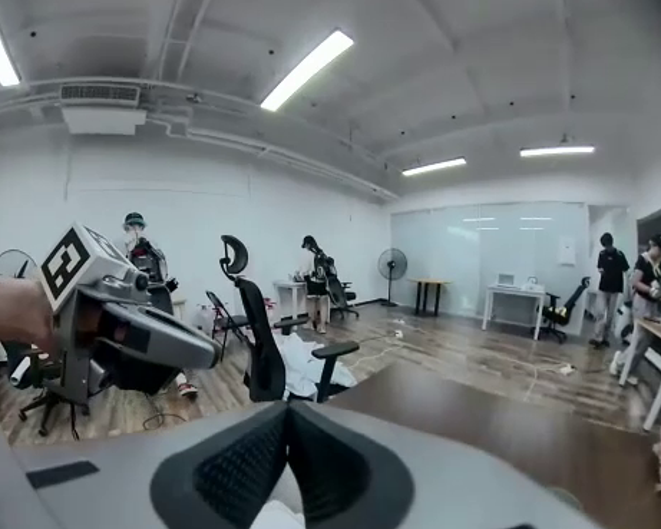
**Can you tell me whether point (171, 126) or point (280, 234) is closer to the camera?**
point (171, 126)

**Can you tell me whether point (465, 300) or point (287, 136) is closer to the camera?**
point (287, 136)

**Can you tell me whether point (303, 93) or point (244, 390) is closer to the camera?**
point (244, 390)

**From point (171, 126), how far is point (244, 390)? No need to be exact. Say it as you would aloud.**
ten feet

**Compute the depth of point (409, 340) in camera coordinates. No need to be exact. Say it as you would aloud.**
ten feet

